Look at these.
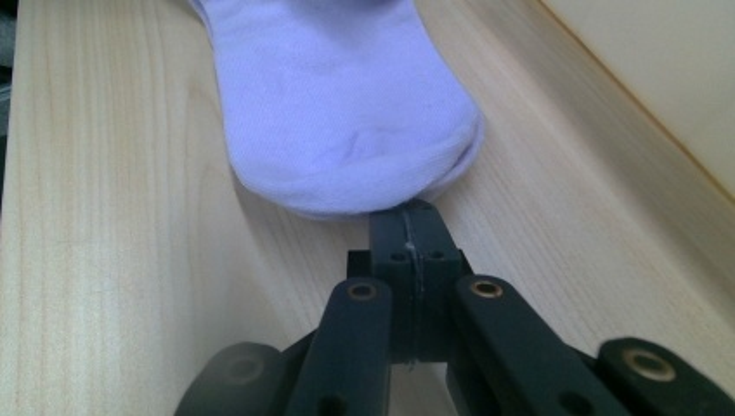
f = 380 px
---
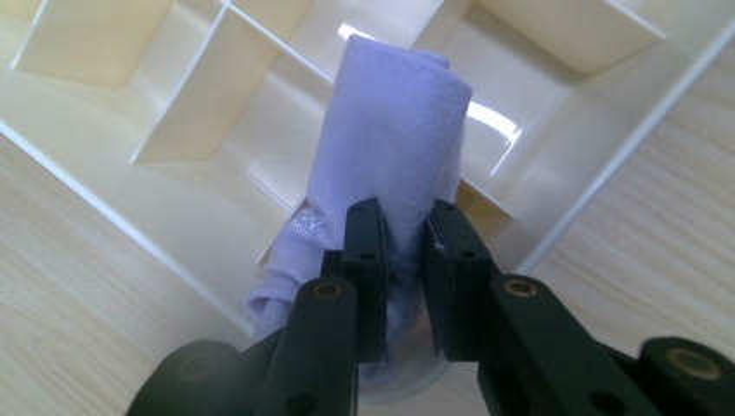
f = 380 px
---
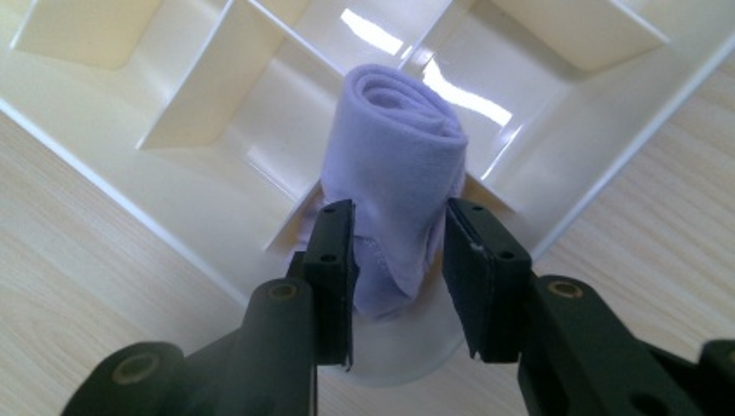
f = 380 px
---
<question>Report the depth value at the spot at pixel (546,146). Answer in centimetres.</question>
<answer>Looks like 14.0cm.</answer>
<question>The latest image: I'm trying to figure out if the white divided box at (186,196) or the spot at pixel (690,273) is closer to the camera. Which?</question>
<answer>Should be the white divided box at (186,196).</answer>
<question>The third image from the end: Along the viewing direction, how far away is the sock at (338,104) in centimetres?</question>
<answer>That's 12.6cm.</answer>
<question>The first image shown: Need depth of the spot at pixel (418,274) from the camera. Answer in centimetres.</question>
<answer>Depth: 7.1cm.</answer>
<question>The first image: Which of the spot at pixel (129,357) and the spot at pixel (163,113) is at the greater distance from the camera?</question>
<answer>The spot at pixel (163,113), it's more distant.</answer>
